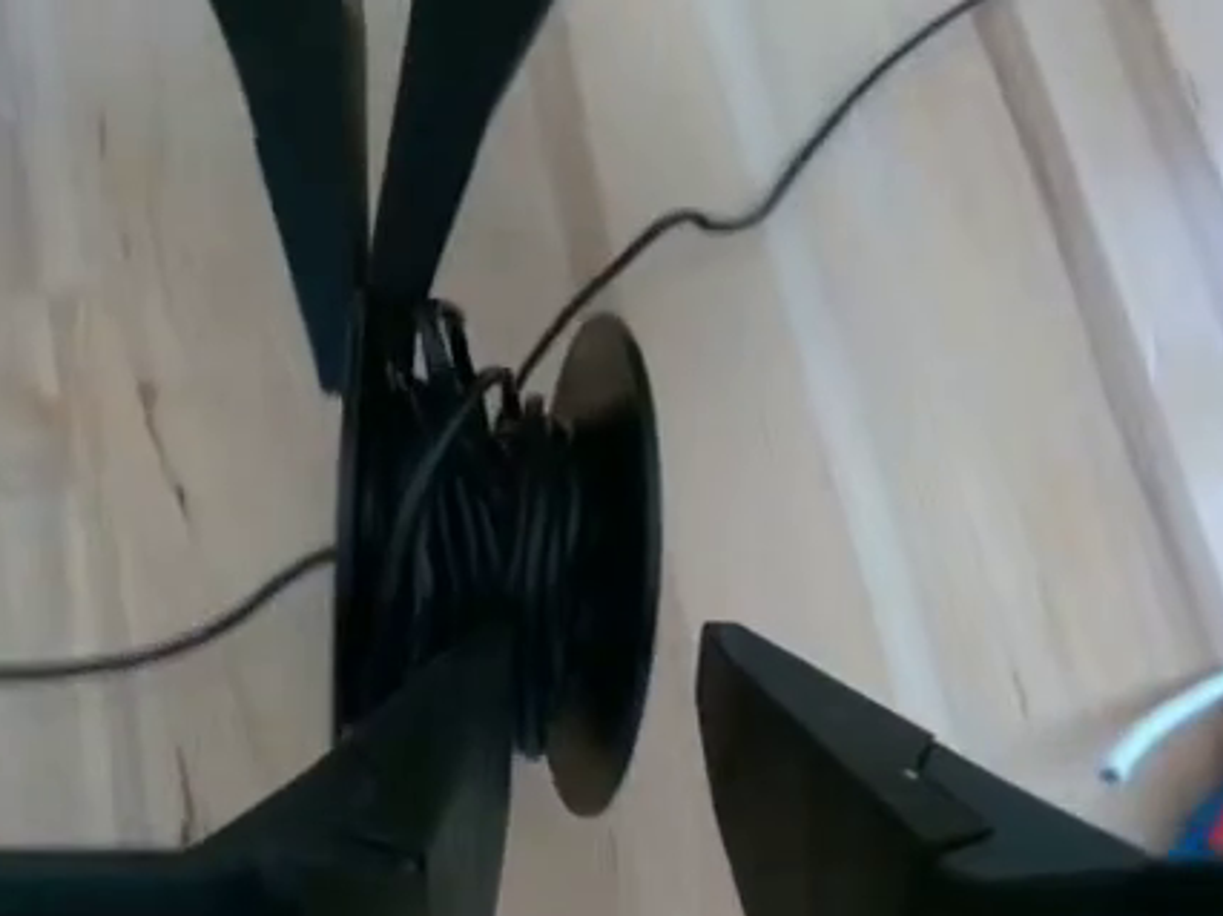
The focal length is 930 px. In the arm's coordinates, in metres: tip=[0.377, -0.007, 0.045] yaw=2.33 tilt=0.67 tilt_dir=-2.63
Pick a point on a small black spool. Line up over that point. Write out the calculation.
Small black spool: at (578, 716)
Spot straight below the gripper: (611, 666)
Gap right in the picture ≈ -0.003 m
Gap up in the picture ≈ -0.006 m
Picture right, in the arm's axes = (cos(yaw), sin(yaw)) = (cos(2.33), sin(2.33)) = (-0.688, 0.725)
Picture up, in the arm's axes = (-sin(yaw), cos(yaw)) = (-0.725, -0.688)
Move = gap right × picture right + gap up × picture up = -0.003 × (-0.688, 0.725) + (-0.006) × (-0.725, -0.688) = (0.006, 0.002) m
New position = tip + move = (0.377, -0.007) + (0.006, 0.002) = (0.383, -0.005) m
Distance to move = √(0.006² + 0.002²) = 0.006 m
Lined up already (within 0.02 m)? 0.006 < 0.02, so yes
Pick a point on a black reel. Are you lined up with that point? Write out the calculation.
Black reel: at (498, 486)
Spot straight below the gripper: (611, 666)
Gap right in the picture ≈ -0.013 m
Gap up in the picture ≈ 0.021 m
Picture right, in the arm's axes = (cos(yaw), sin(yaw)) = (cos(2.33), sin(2.33)) = (-0.688, 0.725)
Picture up, in the arm's axes = (-sin(yaw), cos(yaw)) = (-0.725, -0.688)
Move = gap right × picture right + gap up × picture up = -0.013 × (-0.688, 0.725) + 0.021 × (-0.725, -0.688) = (-0.006, -0.024) m
New position = tip + move = (0.377, -0.007) + (-0.006, -0.024) = (0.371, -0.031) m
Distance to move = √((-0.006)² + (-0.024)²) = 0.025 m
Lined up (within 0.02 m)? 0.025 ≥ 0.02, so no
